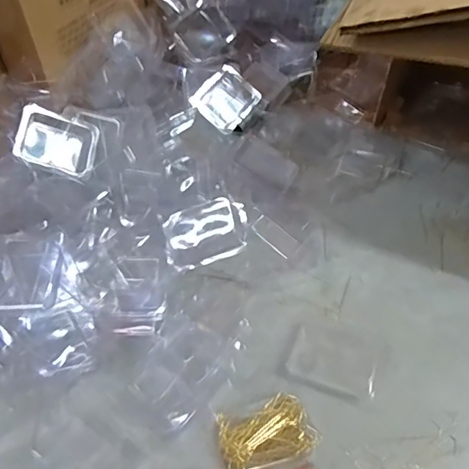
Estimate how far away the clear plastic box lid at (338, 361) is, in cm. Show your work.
Edges: (288, 345), (376, 375)
Real size ≈ 8.3 cm
Size in the image = √((376 − 288)² + (375 − 345)²) = 93 px
Focal length ≈ 480 px
Depth = focal length × real size / size in the image = 480 × 8.3 / 93 = 42.8 cm
